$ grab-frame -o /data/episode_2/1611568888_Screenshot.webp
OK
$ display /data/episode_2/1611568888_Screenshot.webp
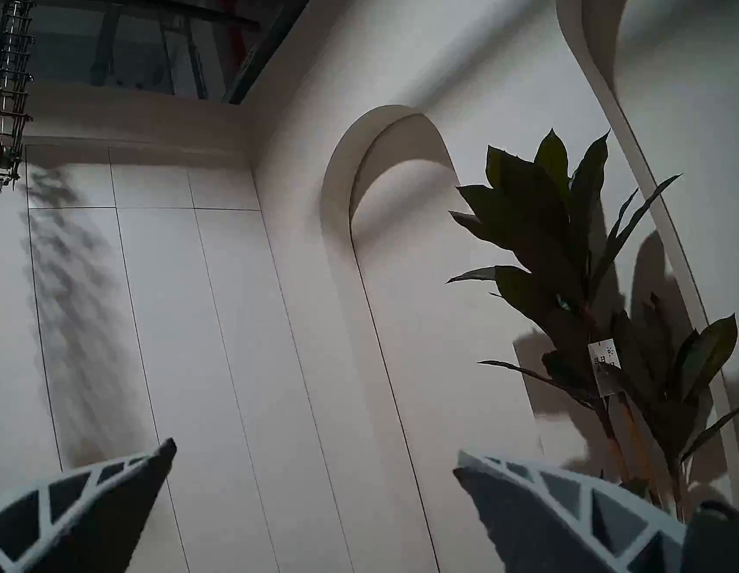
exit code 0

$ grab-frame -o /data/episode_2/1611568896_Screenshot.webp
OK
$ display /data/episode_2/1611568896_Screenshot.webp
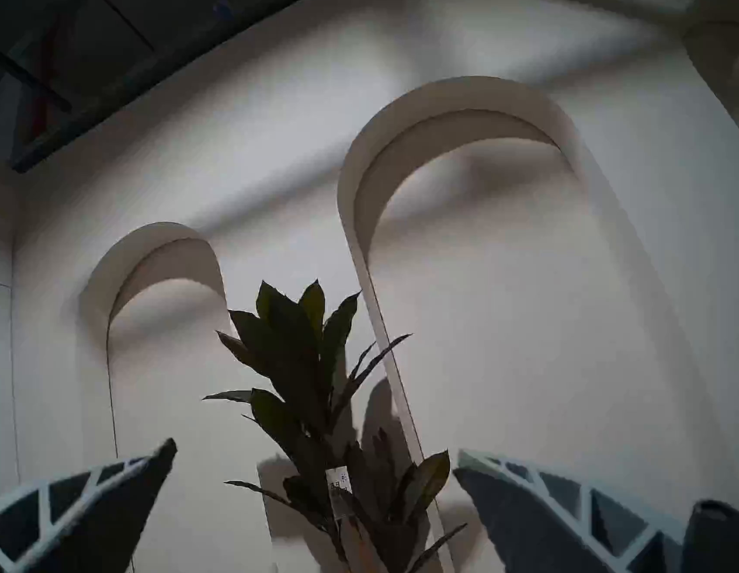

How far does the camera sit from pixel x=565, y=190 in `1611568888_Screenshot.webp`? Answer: Approximately 0.96 m
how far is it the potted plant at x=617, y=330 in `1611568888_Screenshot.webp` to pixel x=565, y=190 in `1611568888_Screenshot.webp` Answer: Approximately 0.36 m
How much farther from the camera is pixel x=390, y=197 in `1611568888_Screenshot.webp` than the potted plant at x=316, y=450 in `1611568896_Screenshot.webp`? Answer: 0.99 m
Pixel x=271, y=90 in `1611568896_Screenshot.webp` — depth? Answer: Approximately 1.77 m
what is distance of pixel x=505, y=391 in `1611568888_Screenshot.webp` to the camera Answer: Approximately 1.56 m
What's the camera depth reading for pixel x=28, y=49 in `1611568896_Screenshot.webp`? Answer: Approximately 3.09 m
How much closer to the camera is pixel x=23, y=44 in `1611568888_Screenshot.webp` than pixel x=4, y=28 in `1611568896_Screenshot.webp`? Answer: 1.58 m
